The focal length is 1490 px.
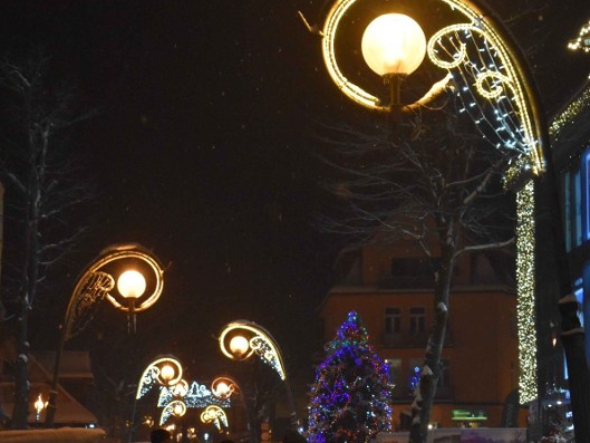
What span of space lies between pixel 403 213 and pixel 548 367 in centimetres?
1840

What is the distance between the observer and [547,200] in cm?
1427

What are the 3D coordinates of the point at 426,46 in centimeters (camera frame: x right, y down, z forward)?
(138, -184, 1559)

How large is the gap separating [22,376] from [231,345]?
6.49m

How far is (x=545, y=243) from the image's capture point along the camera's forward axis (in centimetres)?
5718

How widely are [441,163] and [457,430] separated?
7.64 m

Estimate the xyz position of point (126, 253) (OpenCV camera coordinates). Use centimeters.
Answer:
(-341, 66, 3019)

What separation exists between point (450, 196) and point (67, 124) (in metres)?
12.3

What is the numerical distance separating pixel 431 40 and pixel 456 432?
27.8m

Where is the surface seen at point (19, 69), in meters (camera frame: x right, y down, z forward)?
(-8.42, -4.64, 45.64)

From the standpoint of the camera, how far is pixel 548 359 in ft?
189

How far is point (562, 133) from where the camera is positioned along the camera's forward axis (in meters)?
49.8

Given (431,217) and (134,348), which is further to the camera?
(134,348)

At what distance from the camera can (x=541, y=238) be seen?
57619 mm

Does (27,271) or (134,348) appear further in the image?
(134,348)

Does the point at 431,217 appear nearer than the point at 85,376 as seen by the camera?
Yes

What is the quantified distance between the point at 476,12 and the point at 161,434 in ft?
19.5

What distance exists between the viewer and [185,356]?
76.6m

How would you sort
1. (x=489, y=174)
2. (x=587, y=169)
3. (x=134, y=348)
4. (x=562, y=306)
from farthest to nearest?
1. (x=134, y=348)
2. (x=587, y=169)
3. (x=489, y=174)
4. (x=562, y=306)

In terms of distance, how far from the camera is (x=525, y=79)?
46.9 feet

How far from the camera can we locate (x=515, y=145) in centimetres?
2030

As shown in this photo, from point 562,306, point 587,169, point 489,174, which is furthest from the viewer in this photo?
point 587,169

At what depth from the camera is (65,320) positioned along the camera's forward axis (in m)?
32.3
